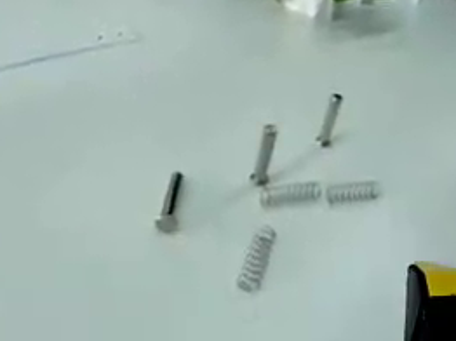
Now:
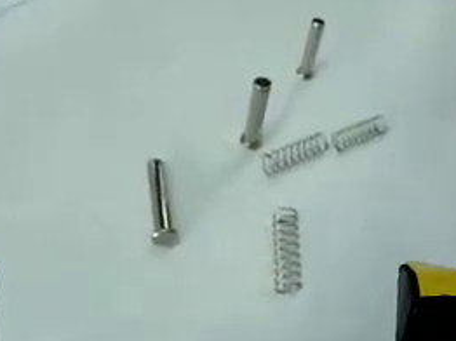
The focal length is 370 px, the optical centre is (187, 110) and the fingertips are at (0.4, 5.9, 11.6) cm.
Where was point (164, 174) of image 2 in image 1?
[182, 186]
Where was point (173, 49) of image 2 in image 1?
[221, 105]
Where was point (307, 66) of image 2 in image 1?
[325, 136]
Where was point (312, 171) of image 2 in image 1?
[301, 211]
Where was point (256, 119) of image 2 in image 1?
[264, 159]
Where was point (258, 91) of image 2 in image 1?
[266, 135]
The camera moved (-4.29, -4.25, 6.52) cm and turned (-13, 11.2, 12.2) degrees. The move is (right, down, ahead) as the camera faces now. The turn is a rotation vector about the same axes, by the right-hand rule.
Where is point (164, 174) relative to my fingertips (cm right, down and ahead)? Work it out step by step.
Match in image 1: (182, 186)
Lens distortion: small
Without the rotation = (182, 186) rotated by (13, -11.2, -12.2) degrees = (117, 109)
Parallax in y = 109 - 174 = -65 px
Pixels from centre = 109 - 110 = -1 px
Depth = (focal length · move down - pixels from centre · move ahead) / parallax = (370 · (-4.25) - (-1) · 6.52) / (-65) = (-1572.5 - (-6.52)) / (-65) = -1565.98 / (-65) = 24.1 cm
Right of the camera = (x - centre x) · depth / focal length = (164 - 187) · 24.1 / 370 = -1.5 cm
Down from the camera = (y - centre y) · depth / focal length = (174 - 110) · 24.1 / 370 = 4.2 cm
Offset = (right, down, depth) - fingertips = (-1.5, 4.2, 24.1) - (0.4, 5.9, 11.6) = (-1.9, -1.7, 12.5) cm
Would closing now pinch that exact spot? no
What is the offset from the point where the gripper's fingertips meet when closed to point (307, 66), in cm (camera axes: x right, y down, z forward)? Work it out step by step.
Match in image 1: (325, 136)
Lens distortion: small
Without the rotation = (325, 136) rotated by (13, -11.2, -12.2) degrees = (243, 31)
Parallax in x = 243 - 307 = -64 px
Pixels from centre = 243 - 187 = 56 px
Depth = (focal length · move right - pixels from centre · move ahead) / parallax = (370 · (-4.29) - 56 · 6.52) / (-64) = (-1587.3 - 365.12) / (-64) = -1952.42 / (-64) = 30.5 cm
Right of the camera ≈ 10.3 cm
Down from the camera ≈ -3.8 cm
Offset = (right, down, depth) - fingertips = (10.3, -3.8, 30.5) - (0.4, 5.9, 11.6) = (9.9, -9.7, 18.9) cm
Would closing now pinch that exact spot? no
